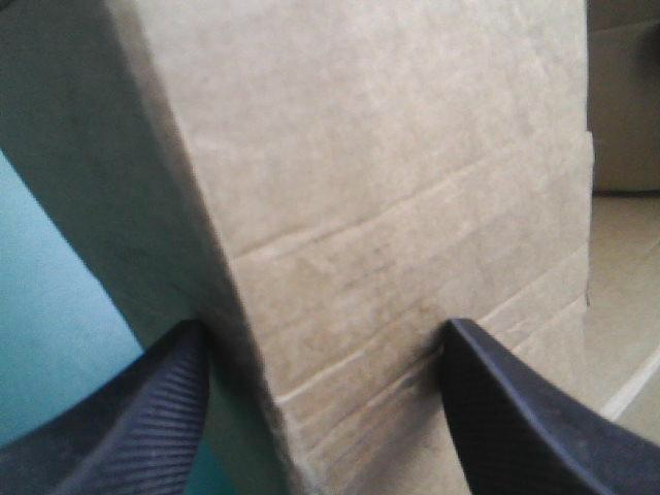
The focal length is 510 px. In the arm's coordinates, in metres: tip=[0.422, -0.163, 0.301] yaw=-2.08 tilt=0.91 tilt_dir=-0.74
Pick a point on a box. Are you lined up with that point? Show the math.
Box: at (392, 155)
Where the gripper would land if lowered straight down: (332, 356)
Gap right in the image ≈ 0.001 m
Gap up in the image ≈ 0.029 m
Image right, in the arm's axes = (cos(yaw), sin(yaw)) = (cos(-2.08), sin(-2.08)) = (-0.487, -0.873)
Image up, in the arm's axes = (-sin(yaw), cos(yaw)) = (0.873, -0.487)
Move = gap right · image right + gap up · image up = 0.001 · (-0.487, -0.873) + 0.029 · (0.873, -0.487) = (0.025, -0.015) m
Target = tip + move = (0.422, -0.163) + (0.025, -0.015) = (0.447, -0.178) m
Length of the move = √(0.025² + (-0.015)²) = 0.029 m
Lined up (within 0.02 m)? 0.029 ≥ 0.02, so no
